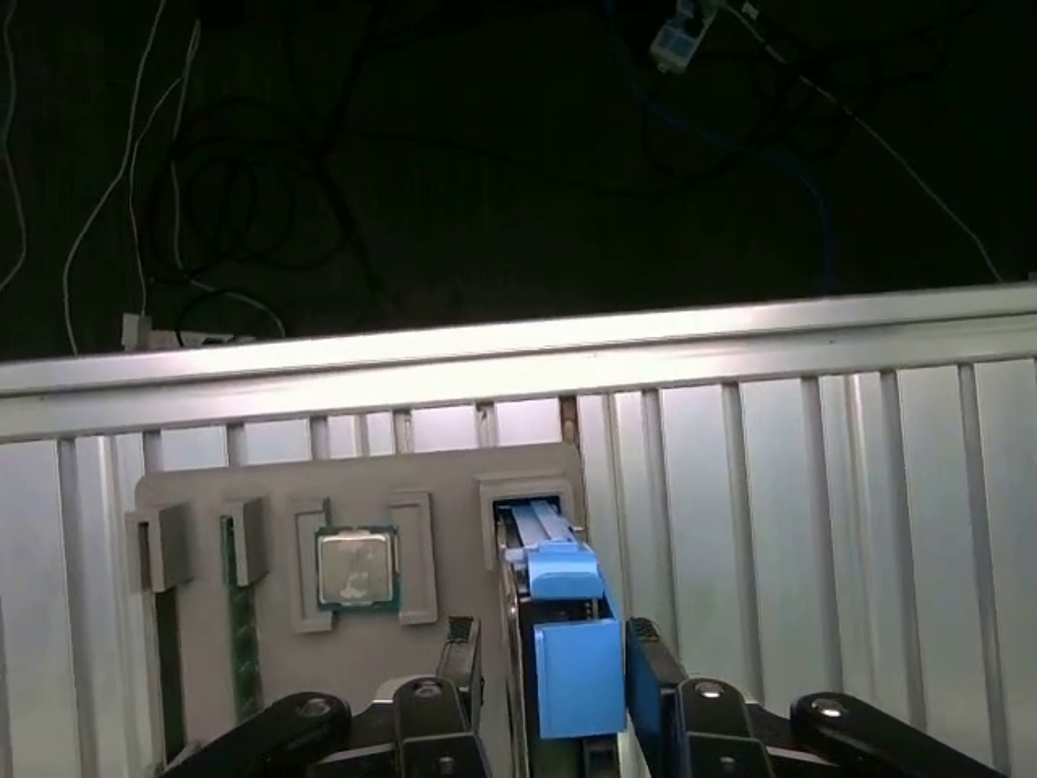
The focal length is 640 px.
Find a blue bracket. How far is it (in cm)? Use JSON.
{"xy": [579, 671], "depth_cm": 14.7}
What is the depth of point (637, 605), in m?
0.306
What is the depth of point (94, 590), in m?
0.300
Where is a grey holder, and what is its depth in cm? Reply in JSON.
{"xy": [213, 495], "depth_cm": 29.2}
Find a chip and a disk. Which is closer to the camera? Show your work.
Chip: at (354, 568), depth ~ 28.2 cm
Disk: at (559, 574), depth ~ 14.5 cm
Compare the depths: 14.5 < 28.2
Closer to the camera: disk
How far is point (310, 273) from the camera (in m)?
1.129
